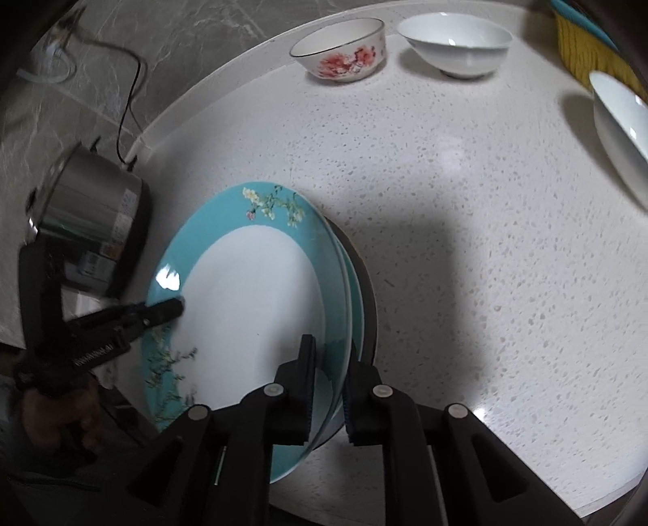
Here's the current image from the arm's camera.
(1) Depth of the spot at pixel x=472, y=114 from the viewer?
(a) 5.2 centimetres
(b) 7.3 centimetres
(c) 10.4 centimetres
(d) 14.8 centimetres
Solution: (d) 14.8 centimetres
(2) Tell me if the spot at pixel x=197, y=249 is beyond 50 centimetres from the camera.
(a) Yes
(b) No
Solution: (b) No
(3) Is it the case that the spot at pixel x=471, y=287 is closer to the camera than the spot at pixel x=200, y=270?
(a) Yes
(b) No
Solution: (a) Yes
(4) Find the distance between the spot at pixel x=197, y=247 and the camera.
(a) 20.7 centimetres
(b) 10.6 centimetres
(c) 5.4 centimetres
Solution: (a) 20.7 centimetres
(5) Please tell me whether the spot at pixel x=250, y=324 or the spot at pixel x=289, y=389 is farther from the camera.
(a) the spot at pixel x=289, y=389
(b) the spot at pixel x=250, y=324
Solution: (b) the spot at pixel x=250, y=324
